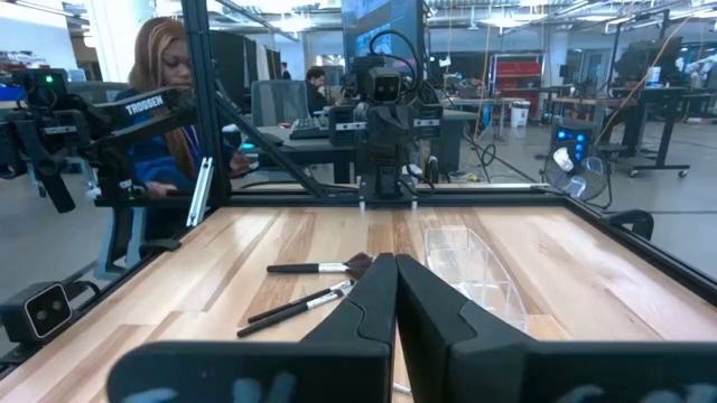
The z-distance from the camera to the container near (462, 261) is 522 mm.
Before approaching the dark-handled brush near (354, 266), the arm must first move 18 mm to the left and 206 mm down.
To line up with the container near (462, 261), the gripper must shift right.
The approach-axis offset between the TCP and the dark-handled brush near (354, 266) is 348 mm.
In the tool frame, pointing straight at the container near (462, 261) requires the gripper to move down.
